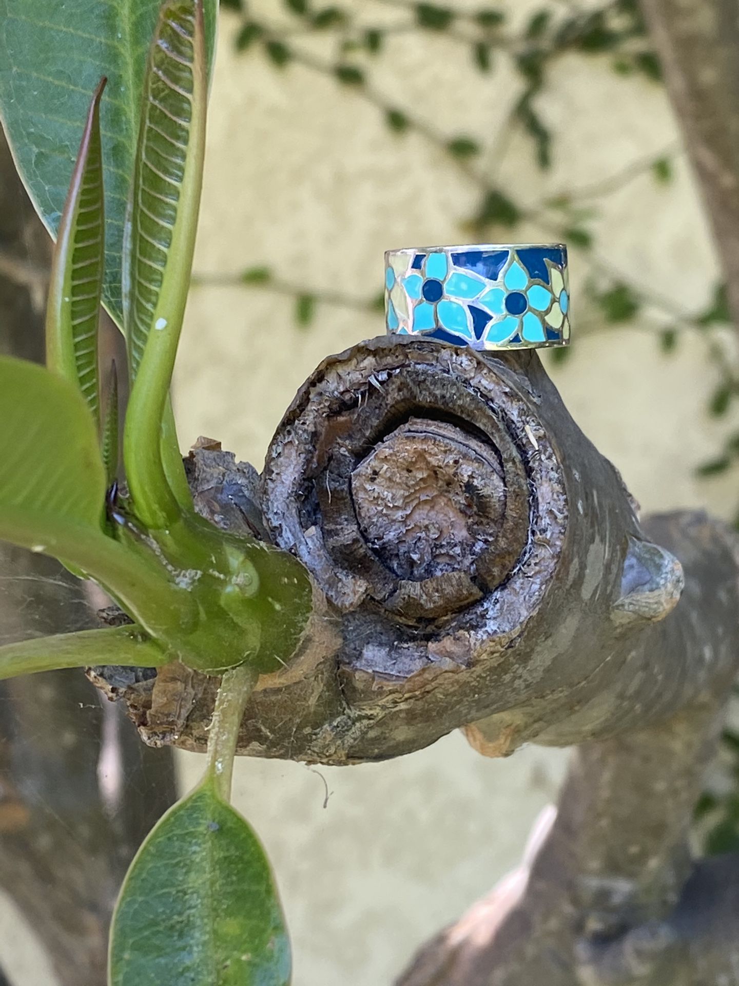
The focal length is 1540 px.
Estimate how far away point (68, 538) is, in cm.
14.6
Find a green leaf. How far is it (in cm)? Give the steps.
Position in the image: (79, 271)
Endpoints: (94, 416), (102, 82)
Span in the image = √((102 − 94)² + (416 − 82)²) = 334 px
Real span ≈ 3.5 cm
Distance from the camera = focal length × real span / span in the image = 1540 × 3.5 / 334 = 16.1 cm
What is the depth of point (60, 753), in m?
0.25
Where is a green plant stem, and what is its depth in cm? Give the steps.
Position in the image: (228, 726)
Endpoints: (216, 793), (239, 665)
Span in the image = √((239 − 216)² + (793 − 665)²) = 130 px
Real span ≈ 1.4 cm
Distance from the camera = focal length × real span / span in the image = 1540 × 1.4 / 130 = 16.6 cm
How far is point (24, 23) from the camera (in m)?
0.18
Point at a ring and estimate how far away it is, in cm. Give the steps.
Position in the image: (480, 295)
Endpoints: (385, 291), (568, 299)
Span in the image = √((568 − 385)² + (299 − 291)²) = 183 px
Real span ≈ 2.3 cm
Distance from the camera = focal length × real span / span in the image = 1540 × 2.3 / 183 = 19.4 cm
